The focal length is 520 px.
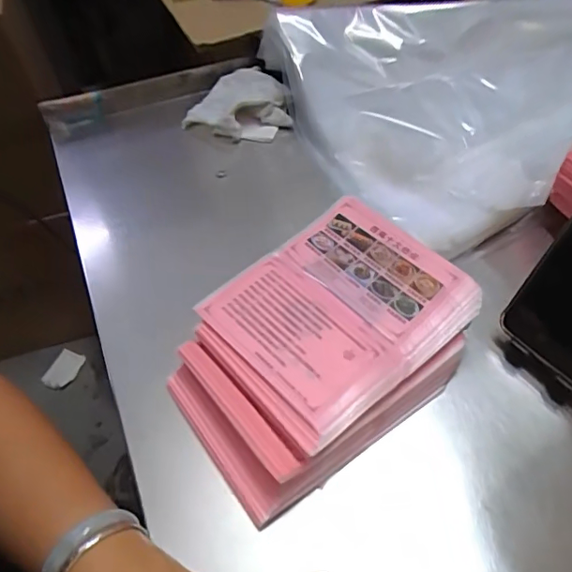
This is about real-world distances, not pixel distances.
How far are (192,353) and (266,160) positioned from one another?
11.50 inches

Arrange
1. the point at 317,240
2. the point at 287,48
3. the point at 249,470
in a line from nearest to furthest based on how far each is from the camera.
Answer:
the point at 249,470 → the point at 317,240 → the point at 287,48

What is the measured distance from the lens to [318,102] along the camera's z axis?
0.556m

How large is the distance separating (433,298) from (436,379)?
5.7 centimetres

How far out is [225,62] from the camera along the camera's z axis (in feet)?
2.032

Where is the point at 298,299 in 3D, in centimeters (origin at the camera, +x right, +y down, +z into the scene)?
(0.9, 1.0, 37.6)

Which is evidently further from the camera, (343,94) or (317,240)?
(343,94)

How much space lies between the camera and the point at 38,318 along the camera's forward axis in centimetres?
128.8

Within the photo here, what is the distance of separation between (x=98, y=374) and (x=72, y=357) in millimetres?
86

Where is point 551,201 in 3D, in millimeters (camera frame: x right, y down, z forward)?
(239, -76, 468)

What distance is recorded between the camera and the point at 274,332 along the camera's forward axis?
14.21 inches

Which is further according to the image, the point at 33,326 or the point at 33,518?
the point at 33,326

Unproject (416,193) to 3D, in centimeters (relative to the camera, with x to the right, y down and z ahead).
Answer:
(12.2, -8.6, 48.7)

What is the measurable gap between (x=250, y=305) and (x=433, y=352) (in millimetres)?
131

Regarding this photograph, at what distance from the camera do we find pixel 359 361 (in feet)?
1.121

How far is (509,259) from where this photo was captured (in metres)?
0.466

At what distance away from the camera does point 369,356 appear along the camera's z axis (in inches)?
13.60

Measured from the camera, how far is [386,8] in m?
0.585

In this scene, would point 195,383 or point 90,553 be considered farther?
point 195,383

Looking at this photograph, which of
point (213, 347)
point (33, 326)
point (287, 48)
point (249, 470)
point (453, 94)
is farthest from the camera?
point (33, 326)

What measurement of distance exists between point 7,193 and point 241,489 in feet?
2.392

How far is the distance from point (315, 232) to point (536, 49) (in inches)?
13.82

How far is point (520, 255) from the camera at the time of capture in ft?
1.539
